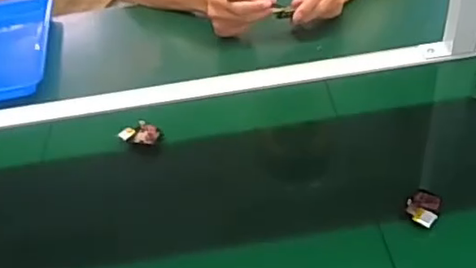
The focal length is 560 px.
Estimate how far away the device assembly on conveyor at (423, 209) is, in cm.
64.5
